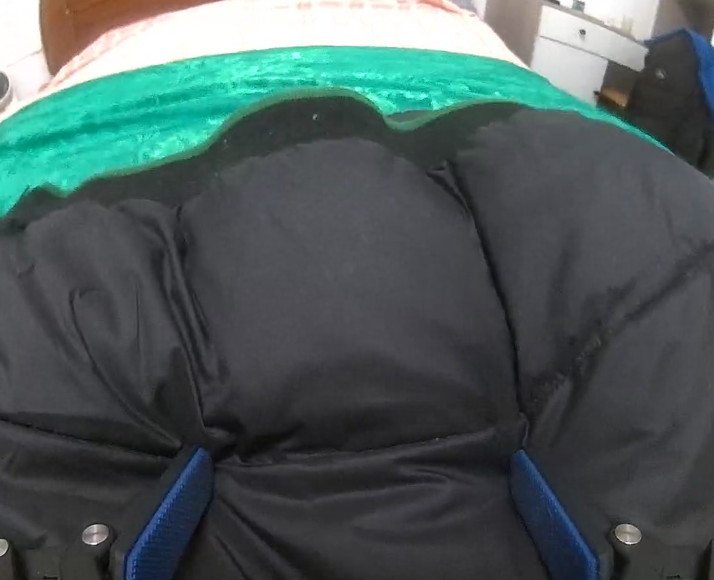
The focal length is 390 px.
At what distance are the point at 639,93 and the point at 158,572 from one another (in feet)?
6.026

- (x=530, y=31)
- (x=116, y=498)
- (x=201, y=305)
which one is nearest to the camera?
(x=116, y=498)

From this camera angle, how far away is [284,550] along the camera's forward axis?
3.11 inches

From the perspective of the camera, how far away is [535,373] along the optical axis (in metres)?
0.107

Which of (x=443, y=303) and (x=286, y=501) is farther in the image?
(x=443, y=303)

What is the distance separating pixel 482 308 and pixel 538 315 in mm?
18

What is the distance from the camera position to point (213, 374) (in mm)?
100

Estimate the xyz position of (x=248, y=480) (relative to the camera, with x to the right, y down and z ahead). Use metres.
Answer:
(-0.029, 0.050, 0.093)

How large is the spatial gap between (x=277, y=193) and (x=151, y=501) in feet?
0.320

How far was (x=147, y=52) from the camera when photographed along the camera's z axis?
36.58 inches

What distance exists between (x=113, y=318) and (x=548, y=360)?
13.0cm

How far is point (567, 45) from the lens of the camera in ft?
4.061

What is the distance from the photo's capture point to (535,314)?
0.115 metres

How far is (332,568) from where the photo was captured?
0.074 m

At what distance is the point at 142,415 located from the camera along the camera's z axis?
9.3cm

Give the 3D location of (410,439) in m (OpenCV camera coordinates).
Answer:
(0.014, 0.038, 0.096)

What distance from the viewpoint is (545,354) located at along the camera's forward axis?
108mm

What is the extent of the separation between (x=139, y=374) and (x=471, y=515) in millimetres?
96

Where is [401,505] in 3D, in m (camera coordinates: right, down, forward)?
(0.011, 0.052, 0.085)

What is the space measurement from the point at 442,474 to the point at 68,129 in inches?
25.09

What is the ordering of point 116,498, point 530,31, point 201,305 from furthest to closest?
point 530,31 → point 201,305 → point 116,498

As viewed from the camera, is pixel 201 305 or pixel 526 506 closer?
pixel 526 506

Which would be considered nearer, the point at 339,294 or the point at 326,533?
the point at 326,533
